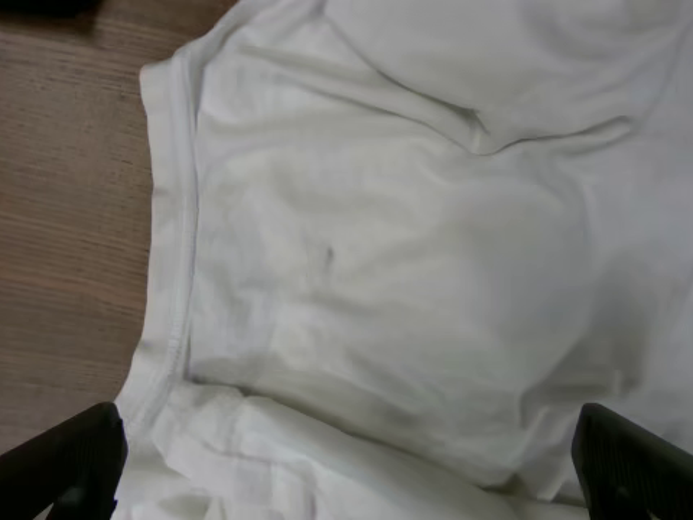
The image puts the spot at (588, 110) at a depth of 0.23 m.
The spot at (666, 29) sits 0.23 m from the camera.
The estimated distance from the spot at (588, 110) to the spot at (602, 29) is 0.04 m.
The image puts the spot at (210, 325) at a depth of 0.23 m.
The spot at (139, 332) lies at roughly 0.23 m from the camera.
